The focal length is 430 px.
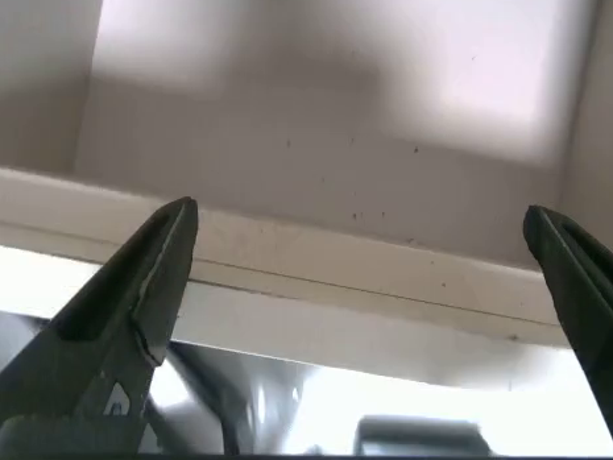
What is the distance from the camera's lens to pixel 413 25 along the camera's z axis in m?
0.266

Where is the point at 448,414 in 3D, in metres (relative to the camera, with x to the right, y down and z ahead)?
(0.096, 0.125, 0.285)

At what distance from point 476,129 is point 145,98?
0.211 meters

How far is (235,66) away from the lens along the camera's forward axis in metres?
0.272

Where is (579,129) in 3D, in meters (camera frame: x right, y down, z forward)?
(0.177, -0.065, 0.267)

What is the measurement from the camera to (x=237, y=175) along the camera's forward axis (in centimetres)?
27.7

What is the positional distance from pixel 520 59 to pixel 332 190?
0.148 metres

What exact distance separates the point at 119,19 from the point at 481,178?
0.820ft

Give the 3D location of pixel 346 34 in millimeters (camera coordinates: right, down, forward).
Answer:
(25, -122, 266)

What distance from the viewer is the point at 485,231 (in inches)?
10.90

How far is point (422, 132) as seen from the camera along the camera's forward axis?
10.74 inches

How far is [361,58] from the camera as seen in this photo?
0.879 feet

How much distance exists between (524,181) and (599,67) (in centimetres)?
8.4

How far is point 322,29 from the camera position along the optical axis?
26.6 centimetres

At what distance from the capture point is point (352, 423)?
0.288 m

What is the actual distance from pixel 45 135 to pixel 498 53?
27.7 cm

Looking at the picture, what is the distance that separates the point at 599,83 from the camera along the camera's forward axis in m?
0.257

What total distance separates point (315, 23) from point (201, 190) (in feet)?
0.416
